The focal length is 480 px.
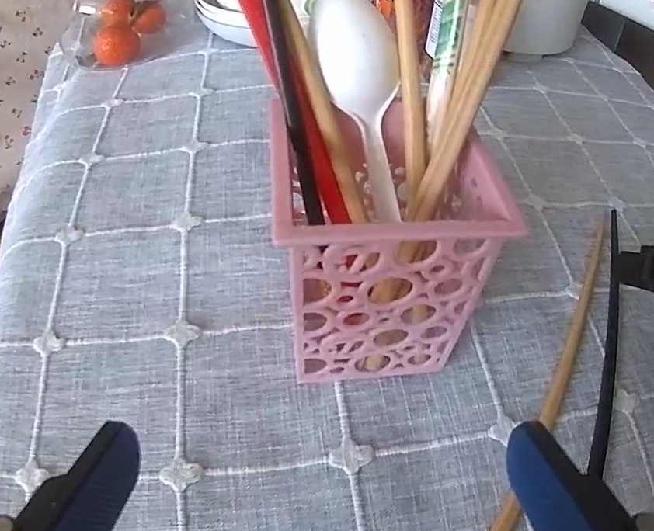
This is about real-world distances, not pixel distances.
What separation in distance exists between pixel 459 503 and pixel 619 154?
305mm

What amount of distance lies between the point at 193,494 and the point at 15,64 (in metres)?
0.512

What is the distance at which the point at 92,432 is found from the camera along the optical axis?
0.184 metres

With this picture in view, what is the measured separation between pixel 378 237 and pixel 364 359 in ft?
0.263

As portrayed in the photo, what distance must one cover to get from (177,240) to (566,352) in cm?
21.2

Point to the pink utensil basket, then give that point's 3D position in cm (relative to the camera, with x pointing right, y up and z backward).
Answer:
[393, 268], at (2.1, -0.1, -14.8)

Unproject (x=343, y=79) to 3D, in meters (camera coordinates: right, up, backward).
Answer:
(0.006, 0.068, -0.165)

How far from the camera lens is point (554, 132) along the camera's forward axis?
33.5cm

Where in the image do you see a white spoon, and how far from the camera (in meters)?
(354,43), 0.161 meters

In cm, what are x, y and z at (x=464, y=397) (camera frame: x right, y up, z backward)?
(6.2, -5.9, -20.4)

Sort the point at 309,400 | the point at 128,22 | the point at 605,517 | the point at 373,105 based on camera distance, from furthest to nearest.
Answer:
1. the point at 128,22
2. the point at 309,400
3. the point at 373,105
4. the point at 605,517

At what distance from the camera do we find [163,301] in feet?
0.748

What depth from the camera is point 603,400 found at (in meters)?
0.200

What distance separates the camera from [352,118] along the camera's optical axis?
0.177 meters

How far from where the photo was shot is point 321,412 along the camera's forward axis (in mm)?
198

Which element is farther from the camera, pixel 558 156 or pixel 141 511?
pixel 558 156

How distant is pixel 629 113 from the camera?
367 millimetres

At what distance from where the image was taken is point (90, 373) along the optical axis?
0.202 m

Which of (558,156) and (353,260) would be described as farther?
(558,156)
